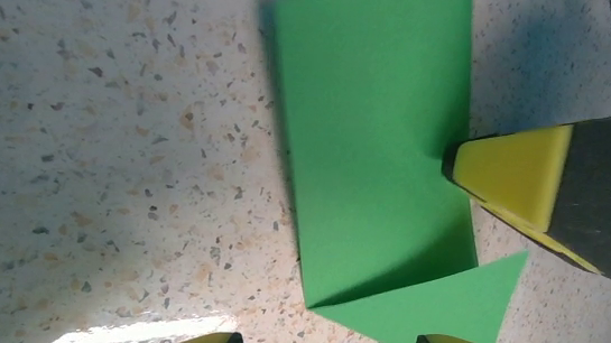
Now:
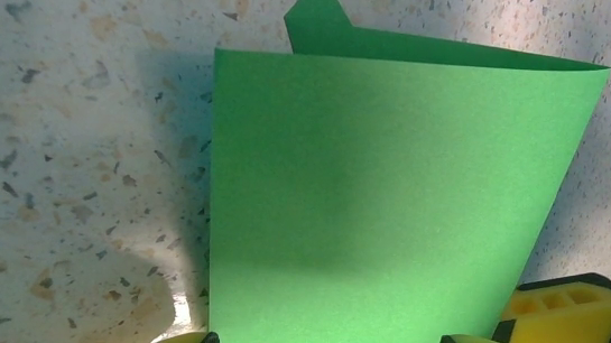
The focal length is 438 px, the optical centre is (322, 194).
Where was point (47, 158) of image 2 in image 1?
[193, 21]
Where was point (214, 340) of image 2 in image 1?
on the gripper
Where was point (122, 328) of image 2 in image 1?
[235, 167]
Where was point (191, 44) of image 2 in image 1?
out of view
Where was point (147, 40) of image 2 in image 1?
out of view
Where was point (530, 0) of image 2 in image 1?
out of view
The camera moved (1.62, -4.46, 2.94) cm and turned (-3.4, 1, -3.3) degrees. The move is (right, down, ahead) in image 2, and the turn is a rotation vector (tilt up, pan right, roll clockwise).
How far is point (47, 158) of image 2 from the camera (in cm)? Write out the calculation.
In image 1: (193, 21)
Lens distortion: small
With the camera's turn undone = (193, 21) rotated by (3.4, -1, 3.3) degrees = (192, -18)
Parallax in y = -18 − 158 = -176 px
Pixels from centre = -18 − 194 = -212 px
Depth = (focal length × move down − pixels from centre × move ahead) / parallax = (438 × (-4.46) − (-212) × 2.94) / (-176) = (-1953.48 − (-623.28)) / (-176) = -1330.2 / (-176) = 7.6 cm
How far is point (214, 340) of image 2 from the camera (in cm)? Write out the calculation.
In image 1: it moves with the camera, so can't triangulate
Depth by eye ≈ 8.9 cm
